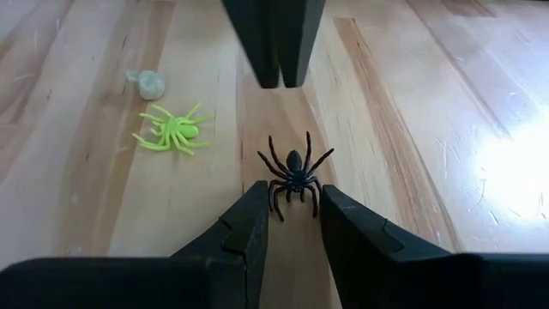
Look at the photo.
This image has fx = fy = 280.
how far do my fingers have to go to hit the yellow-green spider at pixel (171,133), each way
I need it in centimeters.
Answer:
Roughly 5.6 cm to the left, 2.0 cm up and 2.4 cm forward.
